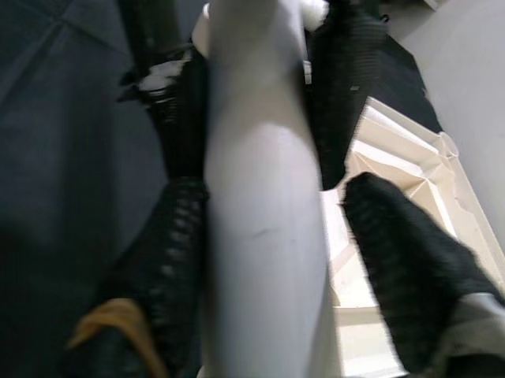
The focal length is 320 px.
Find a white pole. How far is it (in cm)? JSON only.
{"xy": [271, 324], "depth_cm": 6.8}
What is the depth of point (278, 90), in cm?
8.6
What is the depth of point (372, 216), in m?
0.076
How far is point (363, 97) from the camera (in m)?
0.084
